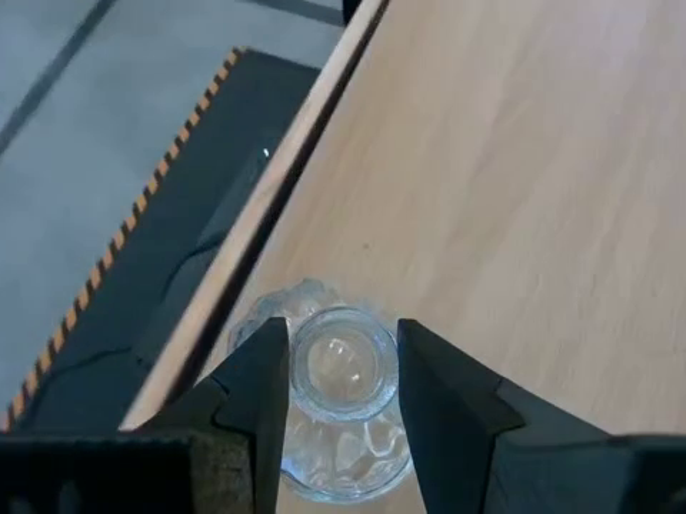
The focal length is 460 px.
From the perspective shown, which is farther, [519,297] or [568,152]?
[568,152]

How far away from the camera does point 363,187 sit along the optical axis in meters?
0.229

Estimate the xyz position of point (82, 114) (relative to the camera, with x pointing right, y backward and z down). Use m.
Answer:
(-0.863, -1.462, -0.471)

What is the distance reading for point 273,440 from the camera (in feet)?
0.237

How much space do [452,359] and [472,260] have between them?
5.39 inches

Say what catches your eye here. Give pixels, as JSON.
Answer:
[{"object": "small clear vase", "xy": [339, 393]}]

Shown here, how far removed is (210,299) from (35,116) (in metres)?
1.541

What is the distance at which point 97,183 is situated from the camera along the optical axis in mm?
1367

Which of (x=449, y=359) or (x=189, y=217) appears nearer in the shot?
(x=449, y=359)

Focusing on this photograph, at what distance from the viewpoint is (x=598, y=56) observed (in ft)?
0.818

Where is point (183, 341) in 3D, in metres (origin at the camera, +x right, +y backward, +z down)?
(-0.122, -0.344, 0.065)

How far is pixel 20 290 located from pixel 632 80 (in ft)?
4.908

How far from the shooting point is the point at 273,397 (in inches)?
2.79

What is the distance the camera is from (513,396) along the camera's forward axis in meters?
0.071

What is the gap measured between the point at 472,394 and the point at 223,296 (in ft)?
1.011

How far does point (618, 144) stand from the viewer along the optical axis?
0.231 m

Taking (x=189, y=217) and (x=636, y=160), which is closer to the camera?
(x=636, y=160)

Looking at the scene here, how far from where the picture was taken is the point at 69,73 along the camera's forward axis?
1528 millimetres
